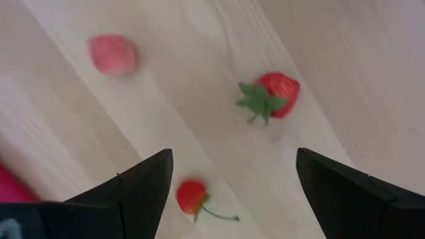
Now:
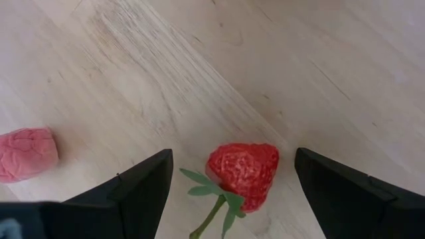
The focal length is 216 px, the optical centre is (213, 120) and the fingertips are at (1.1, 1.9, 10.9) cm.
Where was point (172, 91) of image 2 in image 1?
[233, 27]
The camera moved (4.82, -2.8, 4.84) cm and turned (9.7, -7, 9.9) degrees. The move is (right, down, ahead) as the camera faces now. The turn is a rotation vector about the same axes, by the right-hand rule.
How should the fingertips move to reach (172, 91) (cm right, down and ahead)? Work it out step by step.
In image 1: (233, 27)
Lens distortion: small
Without the rotation = (233, 27) rotated by (-9.7, 7, -9.9) degrees = (245, 63)
Shift in x = 245 - 172 = 73 px
Pixels from centre = 245 - 213 = 32 px
Depth = (focal length · move right - pixels from centre · move ahead) / shift = (216 · 4.82 - 32 · 4.84) / 73 = (1041.12 - 154.88) / 73 = 886.24 / 73 = 12.1 cm
Right of the camera = (x - centre x) · depth / focal length = (172 - 213) · 12.1 / 216 = -2.3 cm
Down from the camera = (y - centre y) · depth / focal length = (91 - 120) · 12.1 / 216 = -1.6 cm
Offset = (right, down, depth) - fingertips = (-2.3, -1.6, 12.1) - (1.1, 1.9, 10.9) = (-3.4, -3.5, 1.2) cm
Between the fingers? no
